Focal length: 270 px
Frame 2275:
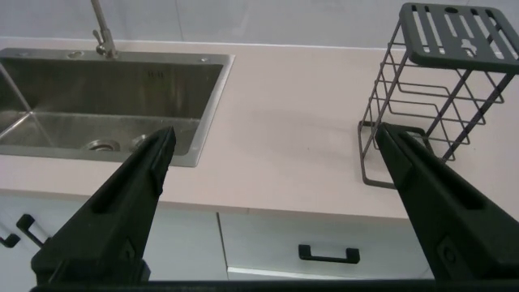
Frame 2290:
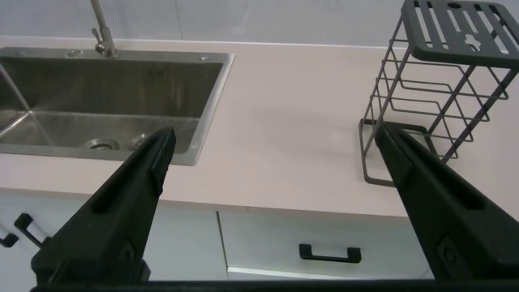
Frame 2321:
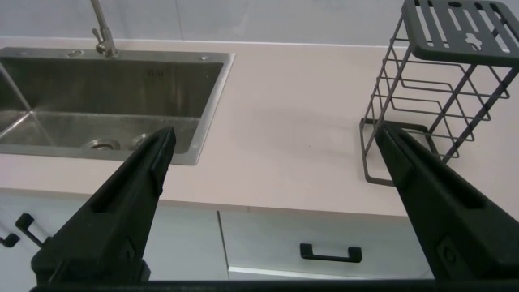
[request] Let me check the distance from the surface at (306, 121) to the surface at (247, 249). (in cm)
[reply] Around 25.0 centimeters.
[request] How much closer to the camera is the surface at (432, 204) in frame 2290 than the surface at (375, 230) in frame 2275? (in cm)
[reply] 29.7 centimeters.
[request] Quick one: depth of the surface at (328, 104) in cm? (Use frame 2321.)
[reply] Around 52.7 centimeters.
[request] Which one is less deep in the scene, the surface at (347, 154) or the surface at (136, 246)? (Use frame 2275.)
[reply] The surface at (136, 246).
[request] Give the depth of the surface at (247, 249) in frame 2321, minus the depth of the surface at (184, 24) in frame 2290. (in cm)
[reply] -29.8 centimeters.
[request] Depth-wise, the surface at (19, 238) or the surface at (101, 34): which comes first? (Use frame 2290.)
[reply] The surface at (19, 238).
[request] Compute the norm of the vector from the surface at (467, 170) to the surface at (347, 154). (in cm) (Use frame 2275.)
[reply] Around 18.2 centimeters.
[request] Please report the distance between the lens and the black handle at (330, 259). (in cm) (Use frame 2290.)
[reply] Around 43.3 centimeters.
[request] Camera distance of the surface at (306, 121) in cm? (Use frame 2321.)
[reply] Around 48.1 centimeters.
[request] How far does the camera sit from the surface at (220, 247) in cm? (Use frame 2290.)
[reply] Around 45.6 centimeters.
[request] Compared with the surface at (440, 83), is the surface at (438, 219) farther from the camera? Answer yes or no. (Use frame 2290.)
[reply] No.
